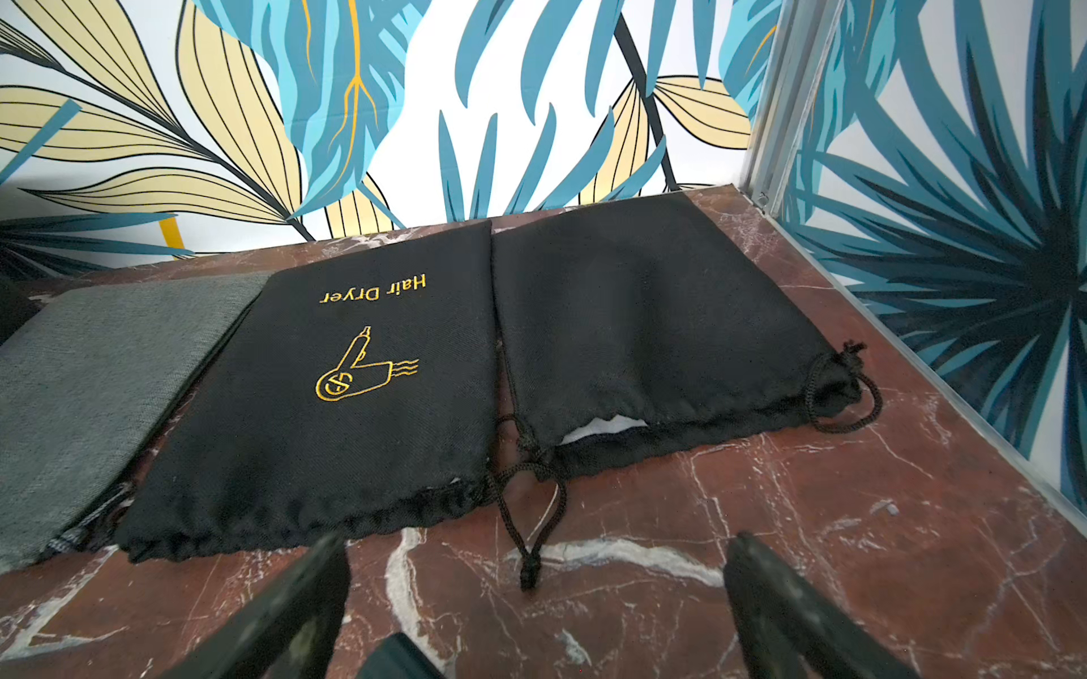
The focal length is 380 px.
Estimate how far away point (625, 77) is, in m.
0.38
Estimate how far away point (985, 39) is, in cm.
23.0
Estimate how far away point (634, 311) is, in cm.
26.0
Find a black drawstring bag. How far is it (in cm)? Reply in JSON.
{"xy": [651, 331], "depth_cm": 24.4}
